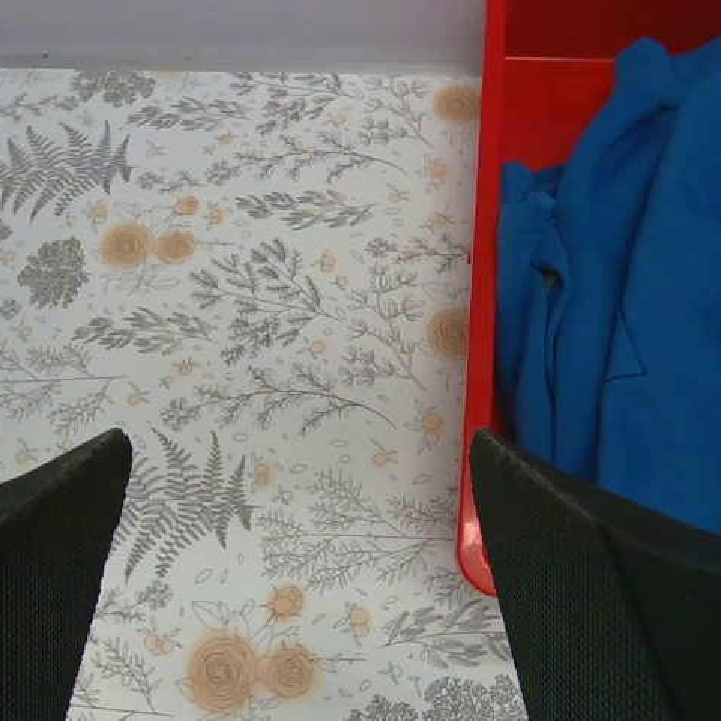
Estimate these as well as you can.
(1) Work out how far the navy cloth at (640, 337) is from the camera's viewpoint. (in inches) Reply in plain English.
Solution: The depth of the navy cloth is 12.2 inches.
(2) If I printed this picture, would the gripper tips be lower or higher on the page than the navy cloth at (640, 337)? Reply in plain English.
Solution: The gripper tips are lower in the picture.
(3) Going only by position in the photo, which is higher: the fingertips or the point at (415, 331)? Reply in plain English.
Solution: In the photo, the point at (415, 331) appears higher than the fingertips.
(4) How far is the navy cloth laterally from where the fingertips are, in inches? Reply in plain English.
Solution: The lateral shift required before the jaws line up with the navy cloth is 7.1 inches to the right.
